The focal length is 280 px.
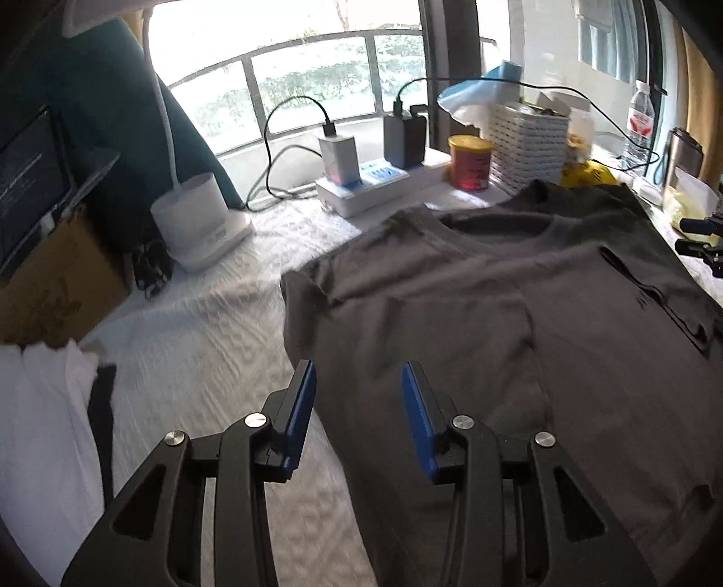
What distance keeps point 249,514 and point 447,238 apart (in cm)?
24.8

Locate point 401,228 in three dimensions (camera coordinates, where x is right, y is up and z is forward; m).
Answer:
(0.039, 0.066, 0.257)

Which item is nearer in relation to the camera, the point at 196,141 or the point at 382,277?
the point at 382,277

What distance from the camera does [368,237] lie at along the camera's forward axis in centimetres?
25.7

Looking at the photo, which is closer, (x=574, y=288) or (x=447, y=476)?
(x=447, y=476)

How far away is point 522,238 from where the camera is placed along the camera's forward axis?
22.9 cm

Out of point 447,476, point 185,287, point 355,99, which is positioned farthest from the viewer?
point 355,99

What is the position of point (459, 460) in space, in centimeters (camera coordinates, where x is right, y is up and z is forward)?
(2.7, -4.4, 6.2)

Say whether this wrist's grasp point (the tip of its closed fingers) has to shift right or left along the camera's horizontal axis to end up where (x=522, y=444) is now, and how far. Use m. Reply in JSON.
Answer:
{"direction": "right", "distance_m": 0.049}

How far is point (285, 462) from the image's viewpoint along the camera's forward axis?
0.07 m

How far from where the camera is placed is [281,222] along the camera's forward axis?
0.31m

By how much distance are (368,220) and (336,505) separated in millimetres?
259

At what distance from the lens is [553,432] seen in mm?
122

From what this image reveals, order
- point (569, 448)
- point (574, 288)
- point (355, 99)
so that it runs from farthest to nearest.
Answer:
point (355, 99)
point (574, 288)
point (569, 448)

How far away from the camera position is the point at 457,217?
25.4 cm

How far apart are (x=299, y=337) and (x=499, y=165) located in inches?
12.46

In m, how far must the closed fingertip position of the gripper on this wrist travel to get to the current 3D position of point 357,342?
0.05

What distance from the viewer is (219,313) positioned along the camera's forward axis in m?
0.22

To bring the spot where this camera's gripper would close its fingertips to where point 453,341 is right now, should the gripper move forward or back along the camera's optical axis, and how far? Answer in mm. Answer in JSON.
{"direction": "forward", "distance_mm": 44}

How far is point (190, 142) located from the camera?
0.793 feet

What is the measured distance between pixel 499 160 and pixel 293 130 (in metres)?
1.76

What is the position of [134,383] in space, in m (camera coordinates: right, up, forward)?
(-0.195, -0.074, 0.173)

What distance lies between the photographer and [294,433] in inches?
3.03

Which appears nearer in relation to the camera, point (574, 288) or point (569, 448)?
point (569, 448)

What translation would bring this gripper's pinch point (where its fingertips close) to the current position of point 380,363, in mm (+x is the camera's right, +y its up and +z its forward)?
(13, -6, 39)

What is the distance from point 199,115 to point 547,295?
192.0 centimetres

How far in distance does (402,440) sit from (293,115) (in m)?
1.91
